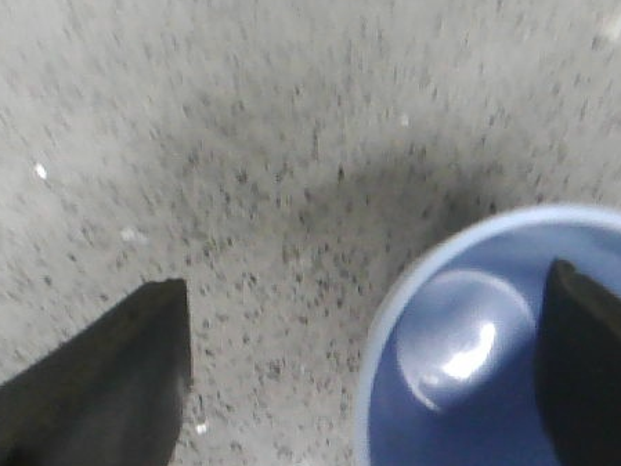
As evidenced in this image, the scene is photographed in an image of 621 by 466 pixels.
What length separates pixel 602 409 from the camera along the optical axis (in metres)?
0.094

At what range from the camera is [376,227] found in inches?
9.04

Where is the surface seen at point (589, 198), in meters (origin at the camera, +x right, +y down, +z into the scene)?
(0.096, -0.012, 0.227)

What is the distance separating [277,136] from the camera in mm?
231

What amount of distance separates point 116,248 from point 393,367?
99 mm

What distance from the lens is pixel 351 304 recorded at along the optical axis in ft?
0.754

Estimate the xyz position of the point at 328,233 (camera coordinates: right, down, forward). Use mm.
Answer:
(6, 0, 230)

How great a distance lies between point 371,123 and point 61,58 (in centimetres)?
10.8

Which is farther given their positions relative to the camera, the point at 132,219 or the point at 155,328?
the point at 132,219

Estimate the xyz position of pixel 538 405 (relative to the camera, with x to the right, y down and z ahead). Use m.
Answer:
(0.039, 0.029, 0.117)

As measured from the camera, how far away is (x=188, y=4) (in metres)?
0.233

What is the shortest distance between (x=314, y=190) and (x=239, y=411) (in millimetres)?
76

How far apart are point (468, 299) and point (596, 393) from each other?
13.2cm

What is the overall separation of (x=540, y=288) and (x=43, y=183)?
0.552 ft

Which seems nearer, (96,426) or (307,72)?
(96,426)

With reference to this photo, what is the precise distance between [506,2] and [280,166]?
9.8 centimetres

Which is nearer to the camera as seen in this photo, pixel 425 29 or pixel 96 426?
pixel 96 426

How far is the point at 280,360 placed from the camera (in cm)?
23.1

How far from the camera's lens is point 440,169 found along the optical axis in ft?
0.751

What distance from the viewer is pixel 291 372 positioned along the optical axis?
0.757 feet

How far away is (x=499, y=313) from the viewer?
22.6 centimetres
